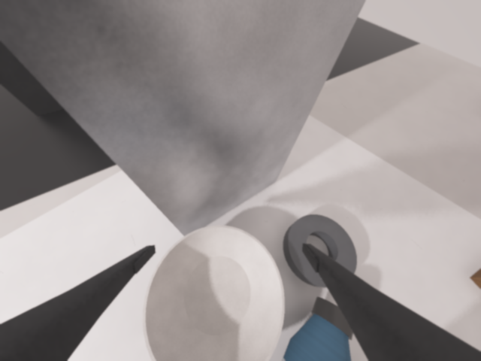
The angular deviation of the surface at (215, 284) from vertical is 90 deg.
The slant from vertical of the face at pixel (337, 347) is 69 deg.
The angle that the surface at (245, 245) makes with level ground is 54 deg.
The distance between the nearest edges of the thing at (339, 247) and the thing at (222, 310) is 2.4cm.
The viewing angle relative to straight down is 31 deg.
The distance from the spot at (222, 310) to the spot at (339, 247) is 12.8cm.
